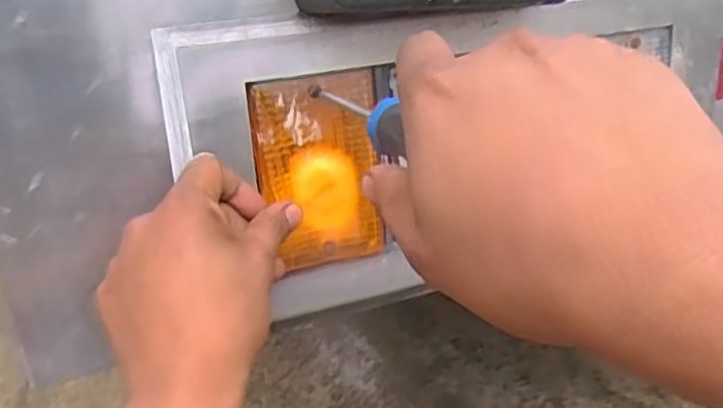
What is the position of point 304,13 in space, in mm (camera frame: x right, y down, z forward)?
(-32, -107, 392)

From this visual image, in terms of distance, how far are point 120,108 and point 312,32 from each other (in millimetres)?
114

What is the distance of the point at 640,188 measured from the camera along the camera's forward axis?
0.540 feet

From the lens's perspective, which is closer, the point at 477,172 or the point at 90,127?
the point at 477,172

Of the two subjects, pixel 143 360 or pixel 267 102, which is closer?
pixel 143 360

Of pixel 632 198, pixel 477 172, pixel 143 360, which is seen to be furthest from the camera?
pixel 143 360

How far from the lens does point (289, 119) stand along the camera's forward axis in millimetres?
407

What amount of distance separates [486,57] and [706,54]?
37.8cm

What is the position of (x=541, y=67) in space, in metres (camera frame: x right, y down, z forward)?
(0.052, -0.040, 0.202)

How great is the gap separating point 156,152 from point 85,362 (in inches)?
5.16

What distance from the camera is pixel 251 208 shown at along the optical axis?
400 mm

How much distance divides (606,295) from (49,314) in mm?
320

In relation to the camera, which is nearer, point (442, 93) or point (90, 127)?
point (442, 93)

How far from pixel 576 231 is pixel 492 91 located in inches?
2.08

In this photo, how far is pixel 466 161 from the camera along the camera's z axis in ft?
0.64

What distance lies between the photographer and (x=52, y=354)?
15.43 inches

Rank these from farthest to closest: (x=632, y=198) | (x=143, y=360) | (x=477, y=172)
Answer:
1. (x=143, y=360)
2. (x=477, y=172)
3. (x=632, y=198)

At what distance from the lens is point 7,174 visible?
353 millimetres

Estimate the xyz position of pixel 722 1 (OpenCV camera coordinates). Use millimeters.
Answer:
(263, -147, 508)

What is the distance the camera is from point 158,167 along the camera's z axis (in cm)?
38.6

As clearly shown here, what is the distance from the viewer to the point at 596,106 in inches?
7.34

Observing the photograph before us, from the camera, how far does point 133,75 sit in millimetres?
366

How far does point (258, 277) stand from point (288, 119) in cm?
10.0
